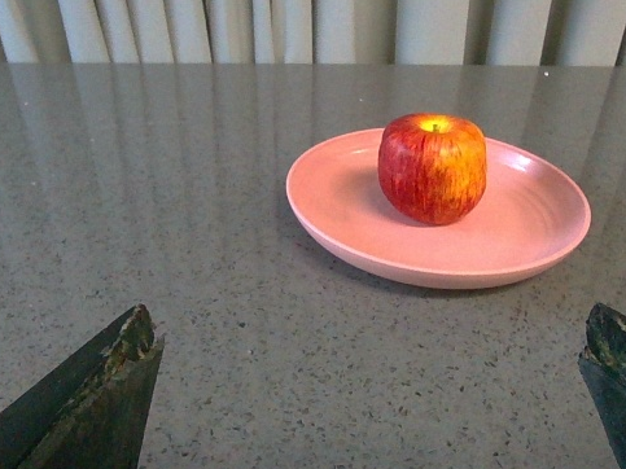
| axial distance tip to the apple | 8 inches. |
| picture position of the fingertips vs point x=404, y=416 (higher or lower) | Higher. |
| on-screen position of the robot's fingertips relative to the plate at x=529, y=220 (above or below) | Below. |
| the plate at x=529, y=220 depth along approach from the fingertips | 8 inches. |
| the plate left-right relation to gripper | Right. |
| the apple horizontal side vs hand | Right. |
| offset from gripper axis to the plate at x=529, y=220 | Right: 5 inches, down: 4 inches. |
